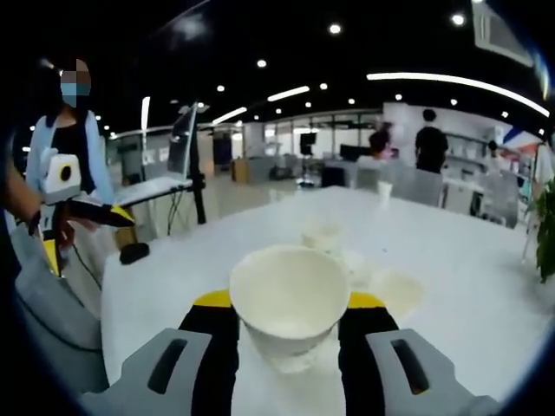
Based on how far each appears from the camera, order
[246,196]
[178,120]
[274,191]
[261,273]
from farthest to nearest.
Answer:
[274,191]
[246,196]
[178,120]
[261,273]

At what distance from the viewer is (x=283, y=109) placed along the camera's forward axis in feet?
17.422

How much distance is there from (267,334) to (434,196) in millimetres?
1206

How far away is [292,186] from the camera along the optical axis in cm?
499.2

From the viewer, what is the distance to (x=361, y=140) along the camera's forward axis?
15.863ft

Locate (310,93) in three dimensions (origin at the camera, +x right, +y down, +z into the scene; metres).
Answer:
(0.715, -3.519, 4.702)

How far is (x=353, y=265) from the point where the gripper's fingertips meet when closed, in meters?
0.174

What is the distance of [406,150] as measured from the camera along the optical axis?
2492mm

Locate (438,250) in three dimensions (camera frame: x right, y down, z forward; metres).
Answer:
(0.411, 0.112, 0.366)

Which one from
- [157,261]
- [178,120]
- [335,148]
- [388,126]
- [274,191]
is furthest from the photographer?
[335,148]

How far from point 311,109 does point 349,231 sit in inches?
222.67

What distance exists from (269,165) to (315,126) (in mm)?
1889

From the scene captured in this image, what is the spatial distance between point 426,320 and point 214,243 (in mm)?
497

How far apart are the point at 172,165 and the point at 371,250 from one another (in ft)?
2.406

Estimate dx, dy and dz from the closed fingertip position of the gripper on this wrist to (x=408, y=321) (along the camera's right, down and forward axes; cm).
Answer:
(17.3, 11.5, 6.8)

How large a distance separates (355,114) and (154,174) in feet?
21.112

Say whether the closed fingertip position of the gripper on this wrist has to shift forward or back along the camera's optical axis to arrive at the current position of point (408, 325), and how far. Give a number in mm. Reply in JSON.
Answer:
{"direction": "forward", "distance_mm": 61}

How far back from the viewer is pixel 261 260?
105 millimetres

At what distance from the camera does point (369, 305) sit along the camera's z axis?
0.083 m

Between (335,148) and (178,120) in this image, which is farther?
(335,148)

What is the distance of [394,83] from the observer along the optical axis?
3057mm

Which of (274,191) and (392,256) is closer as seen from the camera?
(392,256)

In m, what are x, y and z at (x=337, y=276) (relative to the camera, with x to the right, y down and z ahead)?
(0.027, 0.036, 0.093)

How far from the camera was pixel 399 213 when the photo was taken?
25.58 inches

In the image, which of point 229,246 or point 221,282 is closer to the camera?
point 221,282

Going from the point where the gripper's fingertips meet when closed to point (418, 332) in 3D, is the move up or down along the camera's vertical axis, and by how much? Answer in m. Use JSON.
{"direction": "down", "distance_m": 0.124}

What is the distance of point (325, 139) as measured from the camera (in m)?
5.300
